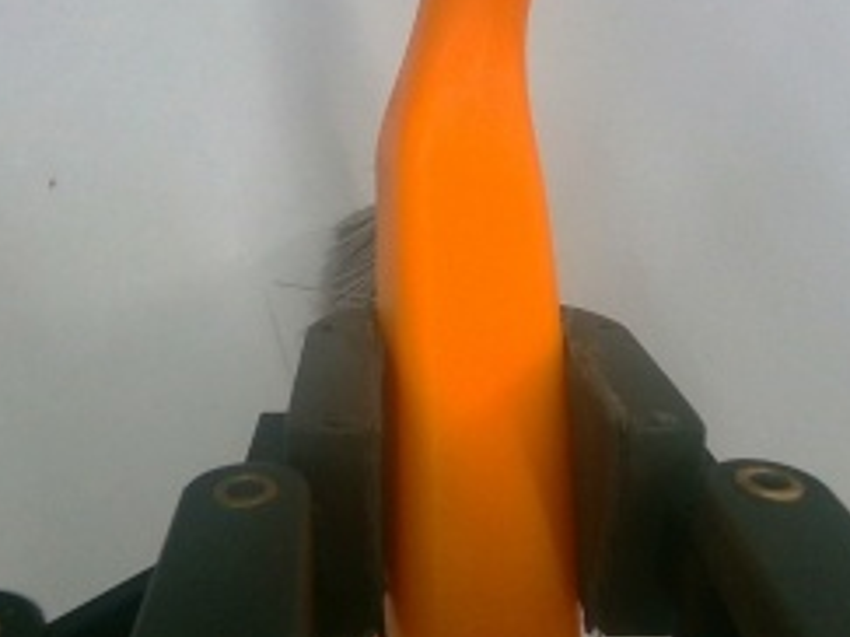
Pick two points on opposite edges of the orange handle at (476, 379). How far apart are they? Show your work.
Real size ≈ 2.0 cm
Endpoints: (388, 382), (560, 378)
Size in pixels = √((560 − 388)² + (382 − 378)²) = 172 px
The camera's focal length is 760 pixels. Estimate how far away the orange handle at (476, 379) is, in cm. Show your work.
Depth = focal length × real size ÷ size in pixels = 760 × 2.0 ÷ 172 = 8.8 cm
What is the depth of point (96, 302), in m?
0.162
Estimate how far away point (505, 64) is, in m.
0.084
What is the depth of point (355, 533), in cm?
7.6
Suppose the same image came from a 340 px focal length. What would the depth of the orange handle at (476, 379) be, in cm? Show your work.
Depth = focal length × real size ÷ size in pixels = 340 × 2.0 ÷ 172 = 4.0 cm
